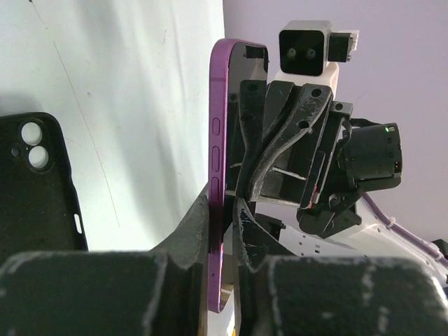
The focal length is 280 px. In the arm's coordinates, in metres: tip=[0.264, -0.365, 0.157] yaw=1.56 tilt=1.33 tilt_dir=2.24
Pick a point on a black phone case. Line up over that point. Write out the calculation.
Black phone case: pixel (39, 206)
Spot straight below the gripper: (26, 181)
Offset right in the image ≈ 0.007 m
Offset up in the image ≈ -0.021 m
Image right, in the arm's axes = (cos(yaw), sin(yaw)) = (cos(1.56), sin(1.56)) = (0.011, 1.000)
Image up, in the arm's axes = (-sin(yaw), cos(yaw)) = (-1.000, 0.011)
Move = offset right × image right + offset up × image up = 0.007 × (0.011, 1.000) + (-0.021) × (-1.000, 0.011) = (0.021, 0.007) m
Target = tip + move = (0.264, -0.365) + (0.021, 0.007) = (0.285, -0.358) m
Length of the move = √(0.021² + 0.007²) = 0.022 m
Already lined up (within 0.02 m)? 0.022 ≥ 0.02, so no
